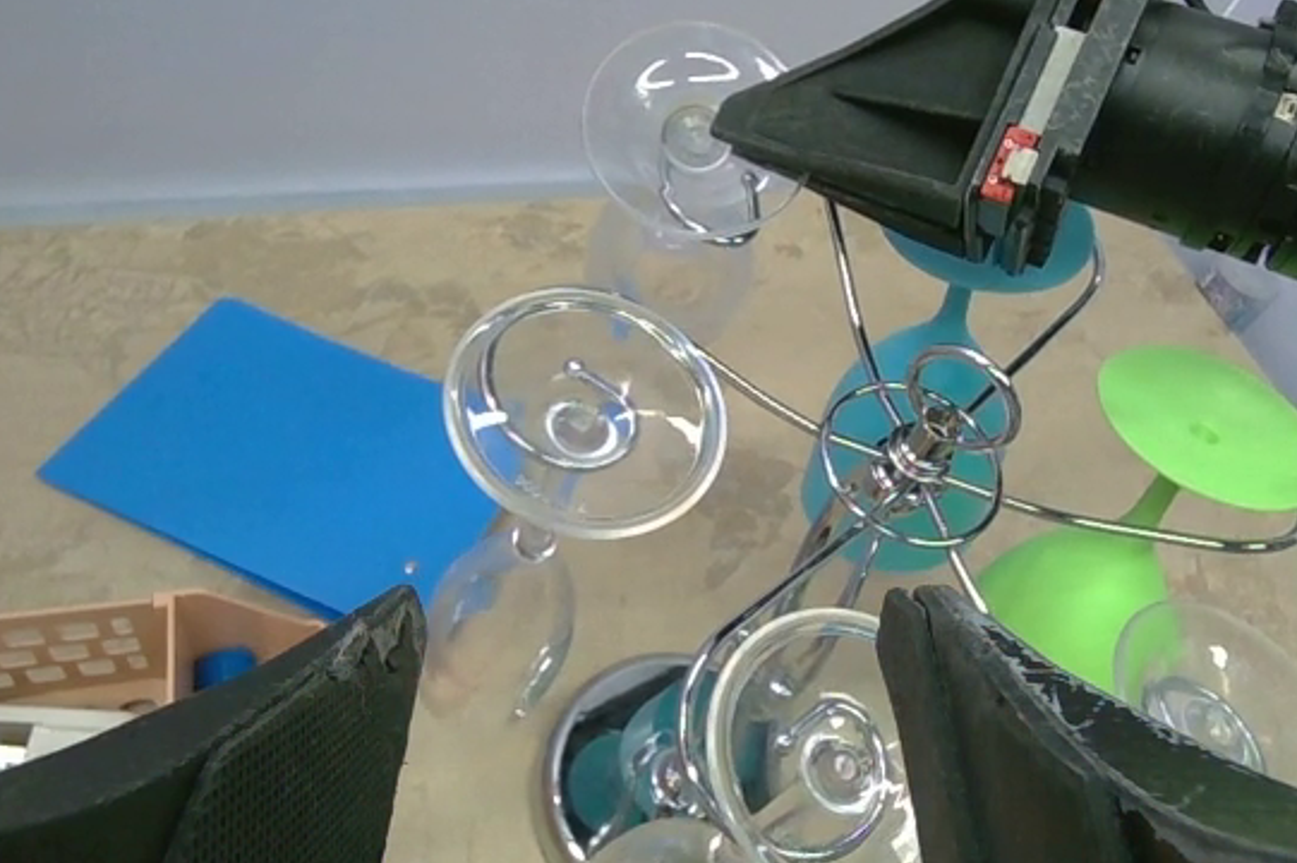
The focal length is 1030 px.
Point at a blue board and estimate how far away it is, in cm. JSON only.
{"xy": [269, 451], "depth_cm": 59.0}
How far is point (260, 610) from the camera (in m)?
0.486
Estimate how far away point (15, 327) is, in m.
0.600
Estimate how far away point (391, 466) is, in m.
0.601
